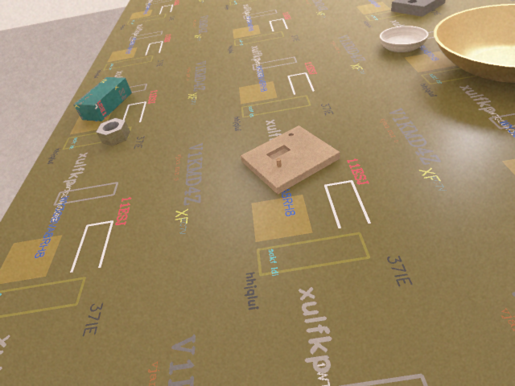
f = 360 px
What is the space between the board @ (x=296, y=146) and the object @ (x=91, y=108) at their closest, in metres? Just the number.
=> 0.232
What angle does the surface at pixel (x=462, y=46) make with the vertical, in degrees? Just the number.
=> 57
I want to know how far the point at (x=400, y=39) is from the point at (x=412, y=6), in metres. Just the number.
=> 0.107
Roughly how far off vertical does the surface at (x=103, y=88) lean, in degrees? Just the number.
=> 90
